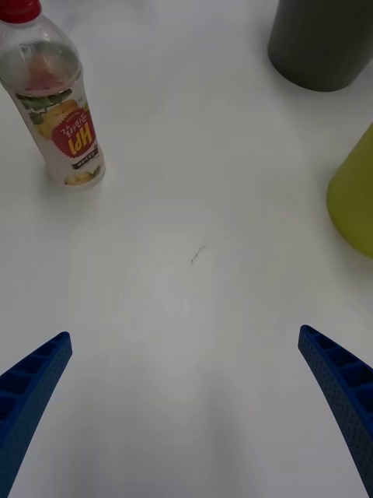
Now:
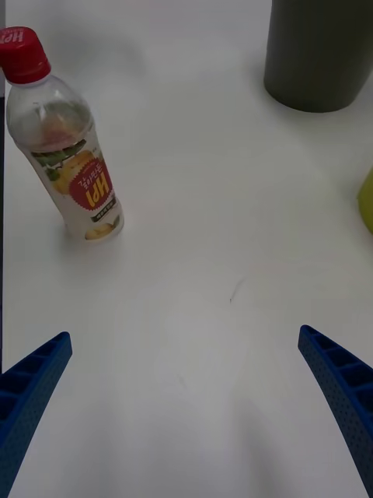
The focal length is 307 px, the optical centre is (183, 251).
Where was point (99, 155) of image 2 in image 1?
[84, 105]
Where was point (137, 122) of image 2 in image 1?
[133, 70]
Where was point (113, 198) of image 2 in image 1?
[95, 148]
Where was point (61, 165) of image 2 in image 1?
[45, 111]
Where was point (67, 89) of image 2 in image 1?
[56, 34]
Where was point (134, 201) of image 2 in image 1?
[118, 153]
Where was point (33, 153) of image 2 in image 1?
[17, 95]
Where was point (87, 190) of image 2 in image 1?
[69, 138]
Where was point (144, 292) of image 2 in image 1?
[115, 243]
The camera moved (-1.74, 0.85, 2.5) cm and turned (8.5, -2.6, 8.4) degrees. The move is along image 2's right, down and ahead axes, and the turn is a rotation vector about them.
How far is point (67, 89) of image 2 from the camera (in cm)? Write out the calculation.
In image 1: (56, 34)
Lens distortion: small
With the camera's turn undone = (56, 34) rotated by (-8.5, 2.6, -8.4) degrees = (57, 116)
Parallax in y = 116 − 89 = 27 px
Pixels from centre = 116 − 251 = -135 px
Depth = (focal length × move down − pixels from centre × move ahead) ÷ parallax = (307 × 0.85 − (-135) × 2.5) ÷ 27 = (260.95 − (-337.5)) ÷ 27 = 598.45 ÷ 27 = 22.2 cm
